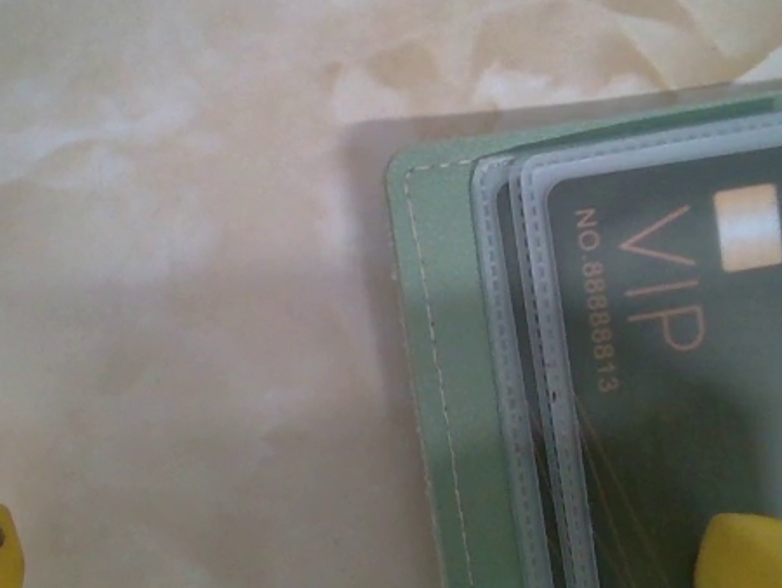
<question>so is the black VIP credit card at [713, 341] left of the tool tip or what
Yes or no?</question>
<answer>no</answer>
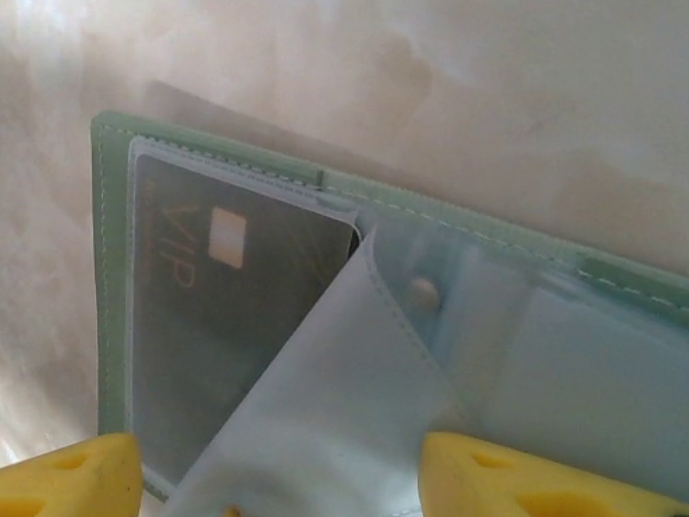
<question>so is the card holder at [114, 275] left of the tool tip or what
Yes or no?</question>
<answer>yes</answer>
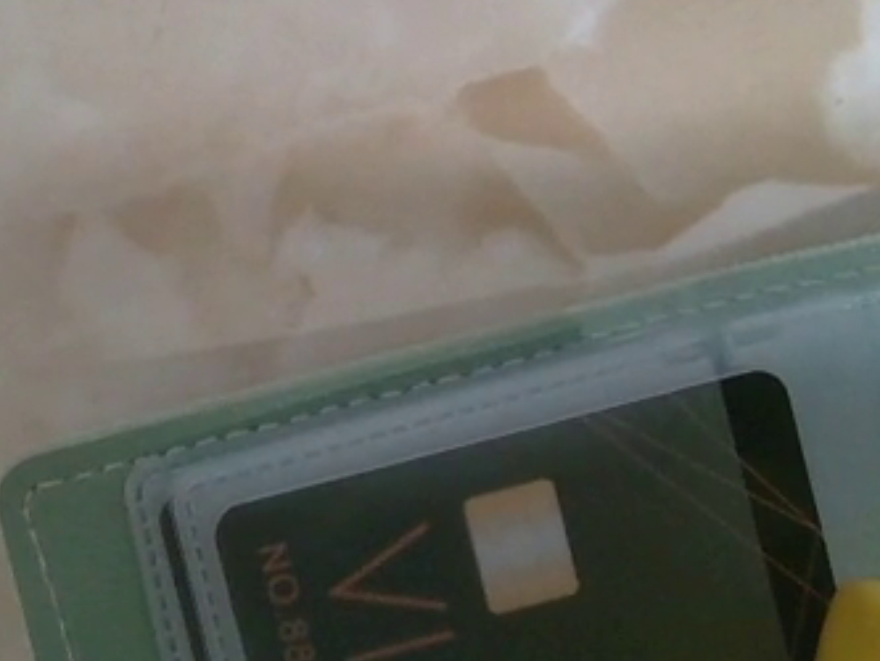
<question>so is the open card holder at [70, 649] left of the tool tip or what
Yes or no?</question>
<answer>yes</answer>
